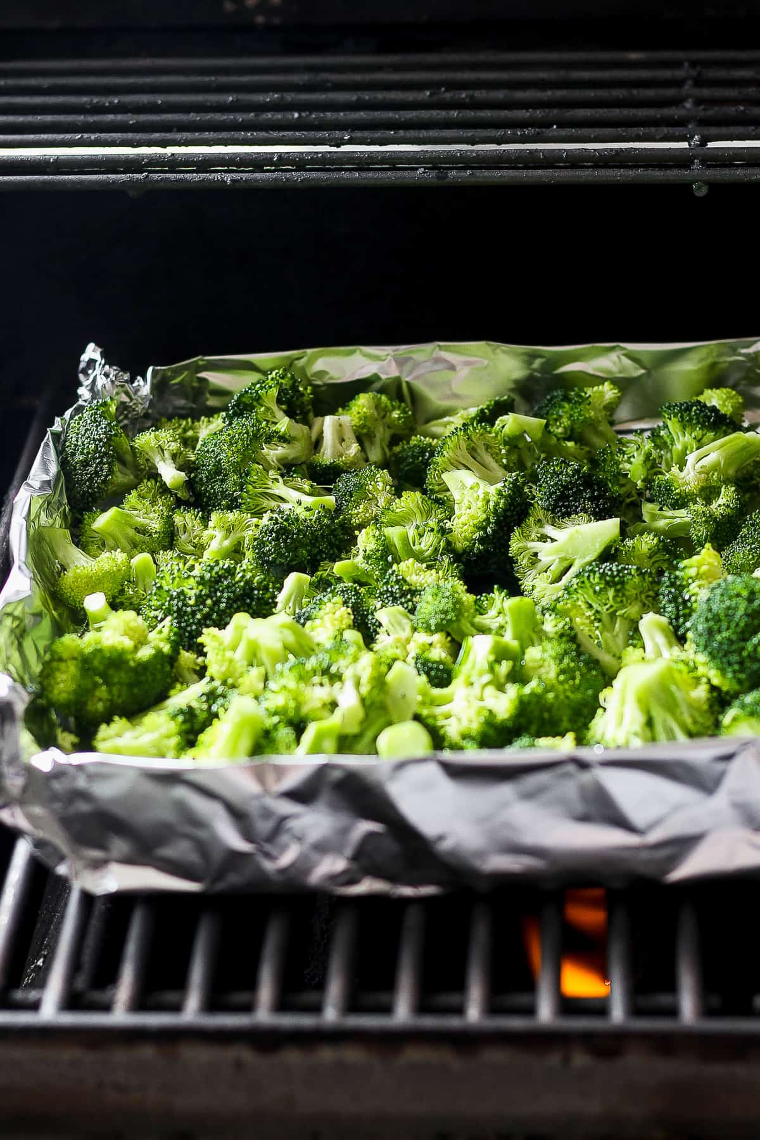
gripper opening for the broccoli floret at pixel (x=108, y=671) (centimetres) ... 5.3
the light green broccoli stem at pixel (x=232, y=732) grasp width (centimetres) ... 1.7
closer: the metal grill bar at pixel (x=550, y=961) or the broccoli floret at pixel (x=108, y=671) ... metal grill bar
